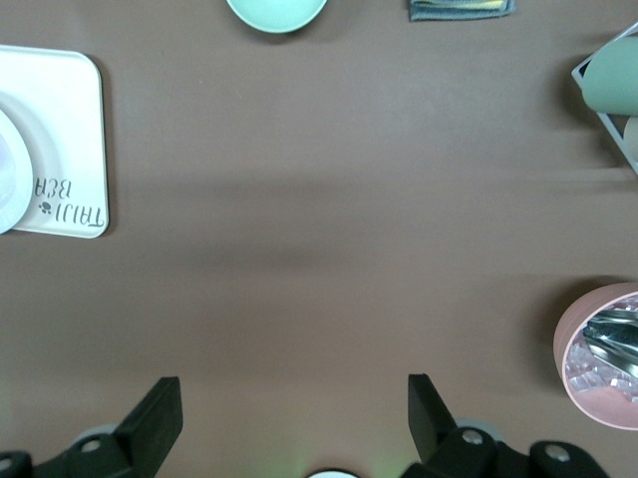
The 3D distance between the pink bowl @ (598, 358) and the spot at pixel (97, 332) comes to 0.773 m.
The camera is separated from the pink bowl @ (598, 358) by 0.528 m.
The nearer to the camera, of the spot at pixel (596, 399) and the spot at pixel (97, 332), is the spot at pixel (596, 399).
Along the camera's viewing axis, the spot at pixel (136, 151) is 0.562 m out.
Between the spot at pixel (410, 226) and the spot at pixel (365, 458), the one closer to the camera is the spot at pixel (410, 226).
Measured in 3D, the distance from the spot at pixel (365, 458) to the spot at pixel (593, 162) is 0.578 m.
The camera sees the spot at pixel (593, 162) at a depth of 0.502 m.
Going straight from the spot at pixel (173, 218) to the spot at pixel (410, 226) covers 0.351 m.
